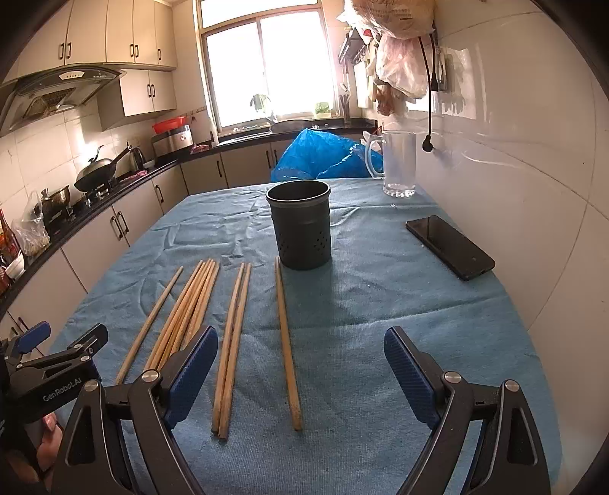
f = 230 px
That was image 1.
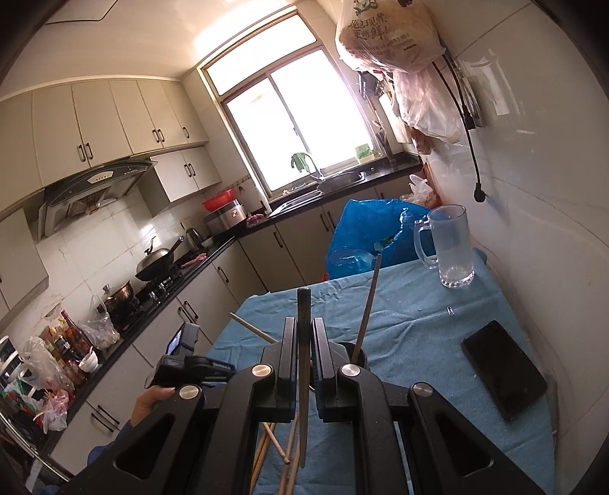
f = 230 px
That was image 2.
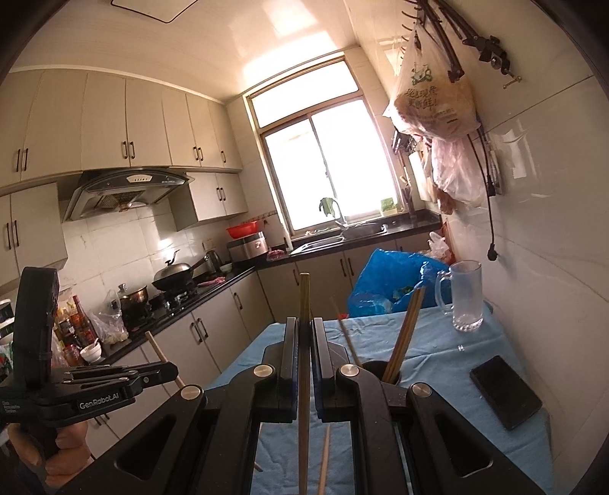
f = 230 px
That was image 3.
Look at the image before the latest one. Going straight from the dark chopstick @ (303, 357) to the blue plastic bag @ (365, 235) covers 76.6cm.
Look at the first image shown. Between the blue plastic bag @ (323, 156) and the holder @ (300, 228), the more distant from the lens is the blue plastic bag.
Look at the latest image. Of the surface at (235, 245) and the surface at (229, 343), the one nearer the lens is the surface at (229, 343).
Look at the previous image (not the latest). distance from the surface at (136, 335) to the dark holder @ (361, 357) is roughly 108.3cm
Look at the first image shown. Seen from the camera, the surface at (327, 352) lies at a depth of 20.7cm.
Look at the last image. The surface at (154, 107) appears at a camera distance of 121.4cm.
